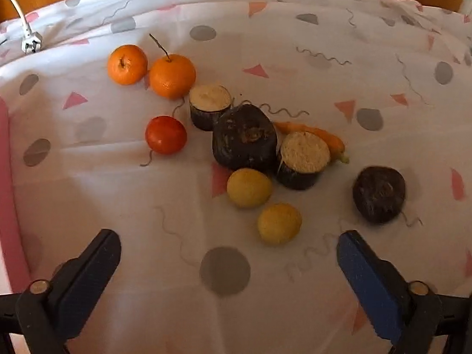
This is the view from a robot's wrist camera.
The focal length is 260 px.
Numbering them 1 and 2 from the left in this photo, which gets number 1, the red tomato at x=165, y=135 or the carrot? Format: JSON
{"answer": "the red tomato"}
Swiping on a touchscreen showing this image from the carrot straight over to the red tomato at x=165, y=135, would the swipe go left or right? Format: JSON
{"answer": "left"}
